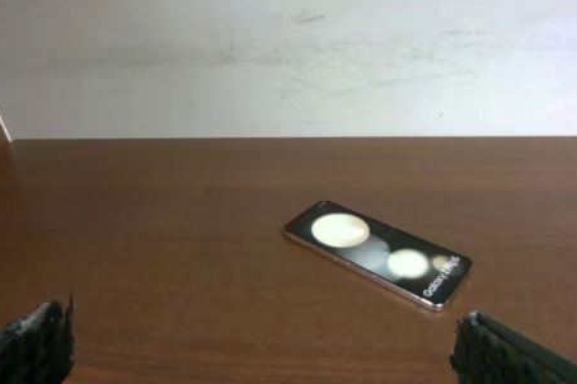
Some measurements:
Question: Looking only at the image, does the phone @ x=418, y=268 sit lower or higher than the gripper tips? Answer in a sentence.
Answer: The phone @ x=418, y=268 is higher in the image.

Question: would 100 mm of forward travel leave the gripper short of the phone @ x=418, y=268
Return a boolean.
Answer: true

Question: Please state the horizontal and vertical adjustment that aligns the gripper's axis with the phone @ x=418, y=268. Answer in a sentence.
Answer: Go 127 mm to the right and 148 mm down.

